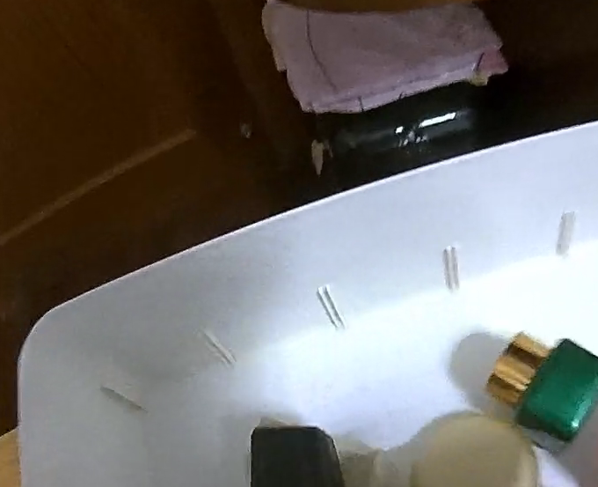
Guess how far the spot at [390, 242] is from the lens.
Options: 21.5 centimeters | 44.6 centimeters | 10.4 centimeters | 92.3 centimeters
21.5 centimeters
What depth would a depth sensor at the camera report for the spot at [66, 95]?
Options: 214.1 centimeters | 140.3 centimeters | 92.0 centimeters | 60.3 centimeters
92.0 centimeters
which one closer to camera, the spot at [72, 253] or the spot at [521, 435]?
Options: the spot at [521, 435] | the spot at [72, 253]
the spot at [521, 435]
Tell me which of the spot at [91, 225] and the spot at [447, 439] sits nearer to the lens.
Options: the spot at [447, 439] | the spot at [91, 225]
the spot at [447, 439]
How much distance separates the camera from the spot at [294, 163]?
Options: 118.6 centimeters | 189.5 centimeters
118.6 centimeters
